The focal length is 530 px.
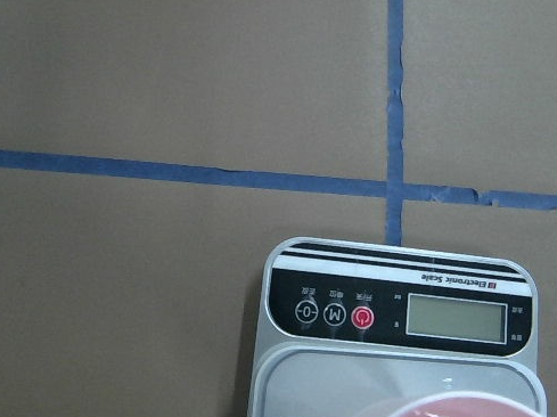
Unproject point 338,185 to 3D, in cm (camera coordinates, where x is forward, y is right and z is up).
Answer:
(30.6, 3.5, 1.3)

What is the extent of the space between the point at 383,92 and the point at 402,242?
0.091 m

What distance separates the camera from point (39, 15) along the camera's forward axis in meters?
0.318

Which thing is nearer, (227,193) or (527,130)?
(227,193)

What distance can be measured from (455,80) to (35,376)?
0.290 meters

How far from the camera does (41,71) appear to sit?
310 millimetres

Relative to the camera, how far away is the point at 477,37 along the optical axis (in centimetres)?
33.3

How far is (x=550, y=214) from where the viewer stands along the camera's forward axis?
31.2 cm

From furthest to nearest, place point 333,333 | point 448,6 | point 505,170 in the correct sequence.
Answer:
1. point 448,6
2. point 505,170
3. point 333,333

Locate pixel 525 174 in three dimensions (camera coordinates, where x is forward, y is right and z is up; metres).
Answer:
(0.316, 0.149, 0.020)

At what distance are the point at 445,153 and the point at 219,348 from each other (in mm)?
173

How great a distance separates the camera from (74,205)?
0.294 metres

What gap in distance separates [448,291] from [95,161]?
0.673 feet

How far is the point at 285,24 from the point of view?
12.83 inches

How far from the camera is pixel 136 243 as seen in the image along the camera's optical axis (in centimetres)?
29.1

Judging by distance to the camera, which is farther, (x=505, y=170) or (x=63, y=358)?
(x=505, y=170)

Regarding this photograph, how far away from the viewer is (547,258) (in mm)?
306

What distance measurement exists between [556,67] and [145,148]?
258mm

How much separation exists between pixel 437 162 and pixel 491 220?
0.153ft

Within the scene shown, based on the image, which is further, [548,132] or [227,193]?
[548,132]

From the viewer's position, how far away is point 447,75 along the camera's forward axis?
326 millimetres

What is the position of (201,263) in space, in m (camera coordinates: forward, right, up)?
(0.291, -0.042, -0.030)

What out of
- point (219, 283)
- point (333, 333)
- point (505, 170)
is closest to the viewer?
point (333, 333)
